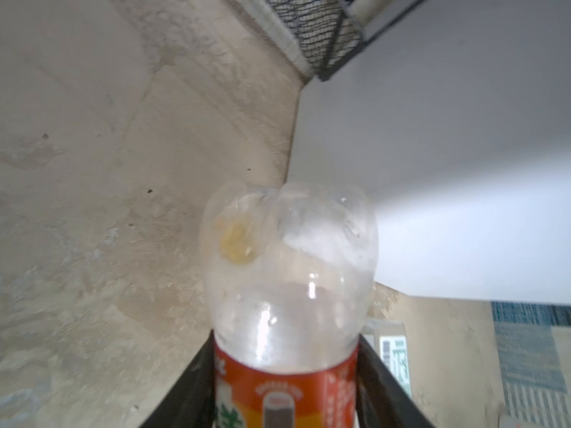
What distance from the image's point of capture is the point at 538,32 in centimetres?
10.7

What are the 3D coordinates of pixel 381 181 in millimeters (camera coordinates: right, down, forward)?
(61, -19, 151)

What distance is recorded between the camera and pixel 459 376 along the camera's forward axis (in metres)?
0.422

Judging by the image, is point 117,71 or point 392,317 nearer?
point 117,71

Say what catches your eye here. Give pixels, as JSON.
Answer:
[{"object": "orange-capped bottle", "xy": [289, 266]}]

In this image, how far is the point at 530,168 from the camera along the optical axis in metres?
0.096

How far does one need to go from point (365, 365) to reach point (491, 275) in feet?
0.619

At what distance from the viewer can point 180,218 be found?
0.584 feet

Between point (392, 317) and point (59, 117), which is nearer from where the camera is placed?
point (59, 117)

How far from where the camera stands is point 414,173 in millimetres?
135

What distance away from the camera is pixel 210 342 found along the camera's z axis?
8.6 centimetres

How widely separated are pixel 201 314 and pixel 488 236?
0.618 ft

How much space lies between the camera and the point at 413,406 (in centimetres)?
6.2

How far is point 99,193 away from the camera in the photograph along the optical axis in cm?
15.0

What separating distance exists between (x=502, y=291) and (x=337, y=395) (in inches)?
10.20

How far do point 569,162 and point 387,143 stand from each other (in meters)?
0.083

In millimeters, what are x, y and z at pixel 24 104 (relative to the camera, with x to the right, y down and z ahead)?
(-151, -59, 136)

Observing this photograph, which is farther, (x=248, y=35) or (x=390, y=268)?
(x=248, y=35)
